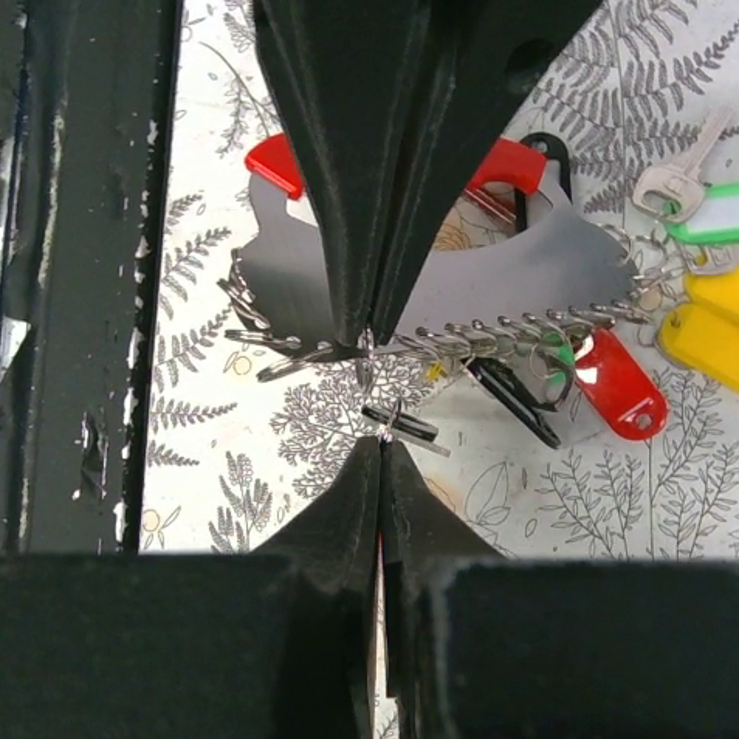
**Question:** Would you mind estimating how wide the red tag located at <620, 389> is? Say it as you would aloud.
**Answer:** two centimetres

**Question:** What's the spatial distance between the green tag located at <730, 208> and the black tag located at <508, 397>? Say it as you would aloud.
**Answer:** eleven centimetres

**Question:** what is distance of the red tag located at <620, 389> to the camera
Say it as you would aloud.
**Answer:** twenty-two centimetres

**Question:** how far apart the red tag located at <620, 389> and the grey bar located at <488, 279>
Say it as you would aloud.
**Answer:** seven centimetres

